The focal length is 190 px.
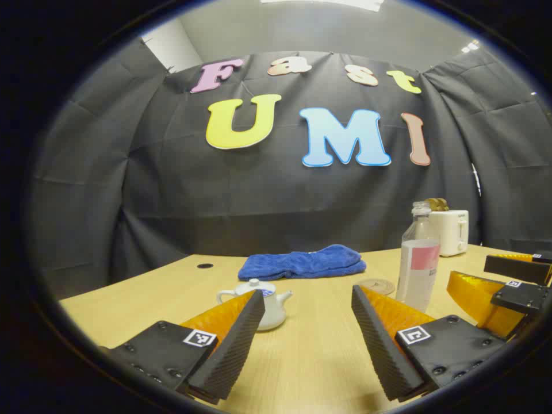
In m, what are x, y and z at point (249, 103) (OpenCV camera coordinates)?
(-0.148, -0.565, 0.762)

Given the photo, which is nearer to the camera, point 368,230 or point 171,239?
point 368,230

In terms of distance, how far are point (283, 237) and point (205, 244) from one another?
0.349 metres

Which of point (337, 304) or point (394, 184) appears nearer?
point (337, 304)

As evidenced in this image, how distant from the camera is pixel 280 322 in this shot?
0.787 ft

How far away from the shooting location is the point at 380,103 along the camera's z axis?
0.681 meters

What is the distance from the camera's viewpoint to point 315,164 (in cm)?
71.5

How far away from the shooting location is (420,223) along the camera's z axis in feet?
0.664

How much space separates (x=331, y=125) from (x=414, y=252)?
0.716m

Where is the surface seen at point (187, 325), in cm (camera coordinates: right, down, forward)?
(-5.6, 7.6, 7.8)

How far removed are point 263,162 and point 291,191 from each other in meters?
0.181

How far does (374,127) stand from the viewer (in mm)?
676

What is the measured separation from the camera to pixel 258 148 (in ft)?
2.428

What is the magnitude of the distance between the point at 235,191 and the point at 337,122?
562 millimetres

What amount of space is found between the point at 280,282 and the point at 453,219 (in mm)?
602

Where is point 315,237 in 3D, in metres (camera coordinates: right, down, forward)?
(0.154, 0.138, 0.705)

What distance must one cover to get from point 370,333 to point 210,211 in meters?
0.741

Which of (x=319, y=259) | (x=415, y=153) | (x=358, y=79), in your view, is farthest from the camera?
(x=358, y=79)

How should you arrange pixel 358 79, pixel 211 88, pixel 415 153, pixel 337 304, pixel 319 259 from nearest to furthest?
pixel 337 304
pixel 319 259
pixel 415 153
pixel 358 79
pixel 211 88

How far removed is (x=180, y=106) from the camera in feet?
2.598

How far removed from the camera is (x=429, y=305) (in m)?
0.196

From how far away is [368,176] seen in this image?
68.3cm

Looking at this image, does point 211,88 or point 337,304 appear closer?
point 337,304
